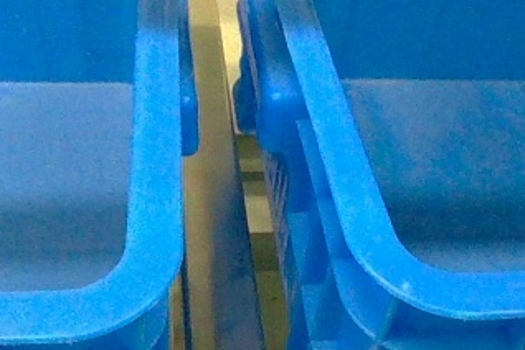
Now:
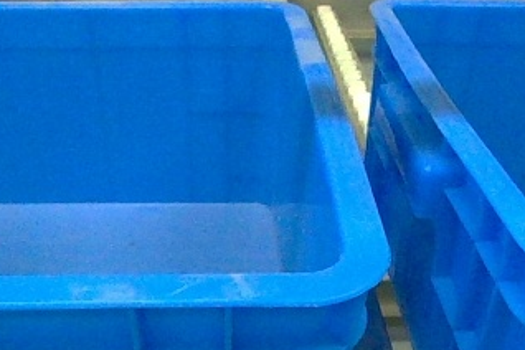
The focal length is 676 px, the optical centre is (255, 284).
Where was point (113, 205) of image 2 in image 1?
out of view
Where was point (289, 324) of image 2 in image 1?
[56, 345]
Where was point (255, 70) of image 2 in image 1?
out of view
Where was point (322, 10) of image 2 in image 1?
out of view
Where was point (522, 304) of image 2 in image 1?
[351, 295]
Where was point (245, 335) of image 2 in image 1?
out of view
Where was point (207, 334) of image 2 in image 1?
out of view
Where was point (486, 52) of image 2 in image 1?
out of view
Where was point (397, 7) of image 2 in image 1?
out of view
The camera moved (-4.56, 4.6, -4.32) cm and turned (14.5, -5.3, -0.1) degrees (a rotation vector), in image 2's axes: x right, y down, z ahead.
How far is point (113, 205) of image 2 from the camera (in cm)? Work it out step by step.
Match in image 1: out of view, so can't triangulate
Depth ≈ 52.6 cm
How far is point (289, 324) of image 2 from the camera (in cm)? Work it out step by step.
Match in image 1: (56, 345)
Lens distortion: small
Without the rotation = (56, 345) rotated by (-14.5, 5.3, 0.1) degrees = (113, 522)
Parallax in y = 522 - 324 = 198 px
Pixels from centre = 522 - 284 = 238 px
Depth = (focal length · move down - pixels from centre · move ahead) / parallax = (676 · 4.6 - 238 · (-4.32)) / 198 = (3109.6 - (-1028.16)) / 198 = 4137.76 / 198 = 20.9 cm
